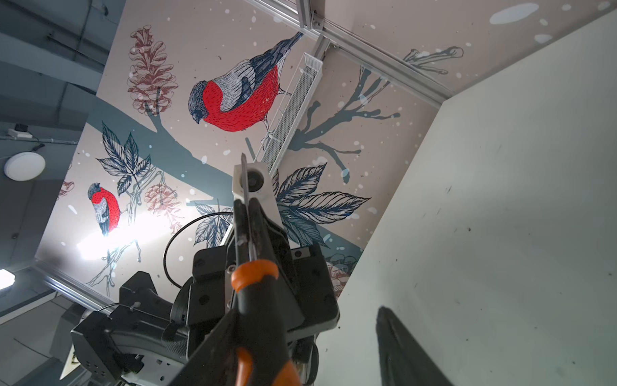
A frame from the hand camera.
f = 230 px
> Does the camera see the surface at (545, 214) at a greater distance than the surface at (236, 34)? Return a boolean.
false
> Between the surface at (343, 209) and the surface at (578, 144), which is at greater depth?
the surface at (343, 209)
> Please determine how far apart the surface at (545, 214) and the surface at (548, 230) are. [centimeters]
about 1.7 centimetres
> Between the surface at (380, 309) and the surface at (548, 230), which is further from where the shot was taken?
the surface at (380, 309)
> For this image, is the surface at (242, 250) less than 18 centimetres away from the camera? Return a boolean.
true
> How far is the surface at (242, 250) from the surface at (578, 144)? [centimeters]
about 30.3 centimetres
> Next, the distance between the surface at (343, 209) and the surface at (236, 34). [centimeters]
about 57.4 centimetres
